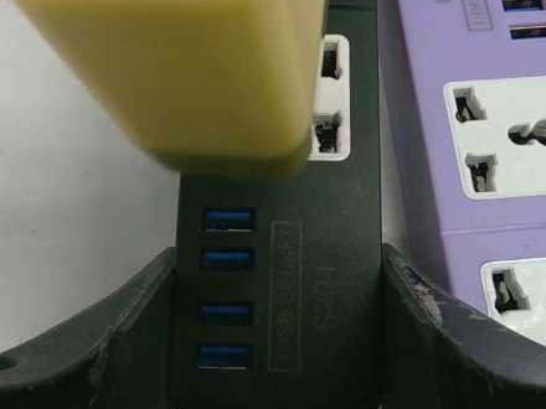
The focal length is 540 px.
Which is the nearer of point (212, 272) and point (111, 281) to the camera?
point (212, 272)

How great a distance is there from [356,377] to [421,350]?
0.028 metres

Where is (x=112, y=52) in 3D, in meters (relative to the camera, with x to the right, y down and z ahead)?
(-0.015, -0.014, 0.050)

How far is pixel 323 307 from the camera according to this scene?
0.120 metres

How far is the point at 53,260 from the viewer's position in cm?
16.1

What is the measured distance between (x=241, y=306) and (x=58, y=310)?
65 mm

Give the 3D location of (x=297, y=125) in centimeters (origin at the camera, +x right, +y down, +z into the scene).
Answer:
(0.3, -0.9, 6.3)

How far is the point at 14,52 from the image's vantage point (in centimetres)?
18.5

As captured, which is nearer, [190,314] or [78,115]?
[190,314]

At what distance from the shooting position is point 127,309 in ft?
0.324

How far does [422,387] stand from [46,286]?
11.3 centimetres

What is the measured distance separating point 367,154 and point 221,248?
0.041 m

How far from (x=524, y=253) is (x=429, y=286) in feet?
0.110

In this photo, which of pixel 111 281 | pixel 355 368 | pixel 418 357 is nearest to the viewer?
pixel 418 357

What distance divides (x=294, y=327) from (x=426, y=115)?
2.57 inches

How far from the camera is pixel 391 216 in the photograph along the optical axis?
0.527 ft

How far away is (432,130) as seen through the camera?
0.455ft

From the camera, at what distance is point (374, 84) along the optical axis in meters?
0.132

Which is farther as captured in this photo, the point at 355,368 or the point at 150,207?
the point at 150,207

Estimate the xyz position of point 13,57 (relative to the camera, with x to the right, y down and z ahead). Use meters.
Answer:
(-0.089, -0.051, 0.184)

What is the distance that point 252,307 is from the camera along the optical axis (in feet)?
0.399

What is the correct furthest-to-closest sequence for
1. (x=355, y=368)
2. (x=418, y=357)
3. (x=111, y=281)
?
(x=111, y=281)
(x=355, y=368)
(x=418, y=357)

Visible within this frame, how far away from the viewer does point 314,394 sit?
11.7 centimetres
